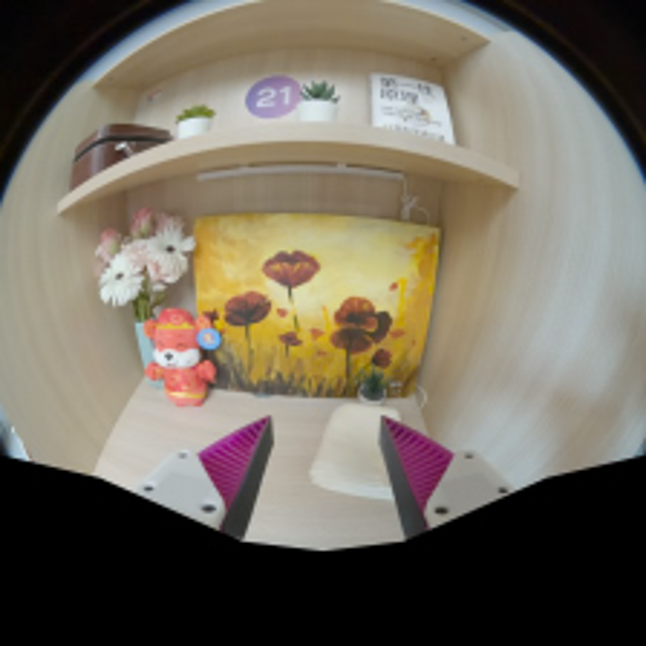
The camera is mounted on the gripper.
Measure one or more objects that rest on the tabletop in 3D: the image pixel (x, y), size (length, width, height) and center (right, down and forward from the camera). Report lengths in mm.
cream plastic object: [347, 459], [180, 140, 51], [66, 235, 421] mm

